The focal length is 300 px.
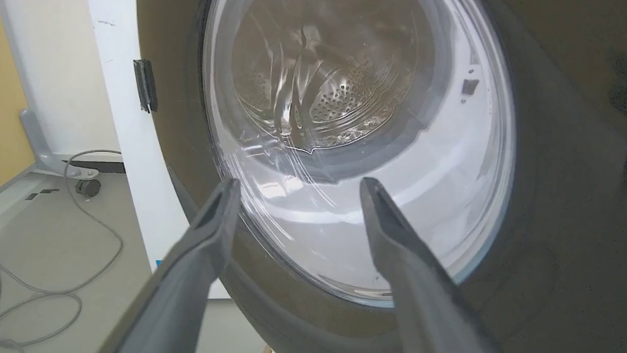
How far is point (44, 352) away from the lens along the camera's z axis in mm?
517

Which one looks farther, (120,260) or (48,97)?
(48,97)

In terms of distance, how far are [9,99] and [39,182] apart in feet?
0.928

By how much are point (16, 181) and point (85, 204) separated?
0.203m

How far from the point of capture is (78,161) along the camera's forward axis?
3.151 ft

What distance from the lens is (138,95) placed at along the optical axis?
35.9 cm

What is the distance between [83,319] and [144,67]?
545mm

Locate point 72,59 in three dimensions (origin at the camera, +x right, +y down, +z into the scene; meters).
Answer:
(-0.686, -0.332, 0.808)

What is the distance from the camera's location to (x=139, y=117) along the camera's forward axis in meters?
0.398

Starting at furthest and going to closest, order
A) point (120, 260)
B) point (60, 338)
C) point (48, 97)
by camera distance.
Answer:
1. point (48, 97)
2. point (120, 260)
3. point (60, 338)

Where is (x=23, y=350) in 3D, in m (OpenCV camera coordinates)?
(-0.532, 0.320, 0.516)

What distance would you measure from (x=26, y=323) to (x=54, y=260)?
0.172 m

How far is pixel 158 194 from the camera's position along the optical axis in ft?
1.541

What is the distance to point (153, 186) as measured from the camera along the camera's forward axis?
462 millimetres

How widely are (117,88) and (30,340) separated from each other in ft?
1.744

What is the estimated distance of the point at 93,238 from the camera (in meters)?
0.765

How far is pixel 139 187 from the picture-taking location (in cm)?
46.2

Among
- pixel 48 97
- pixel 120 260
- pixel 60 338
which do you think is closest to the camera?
pixel 60 338

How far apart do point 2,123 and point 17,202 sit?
0.807 feet

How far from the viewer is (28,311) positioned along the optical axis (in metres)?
0.581

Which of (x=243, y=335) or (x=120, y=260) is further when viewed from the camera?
(x=120, y=260)

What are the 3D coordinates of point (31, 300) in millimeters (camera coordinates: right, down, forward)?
(-598, 263, 601)

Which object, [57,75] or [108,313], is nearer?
[108,313]
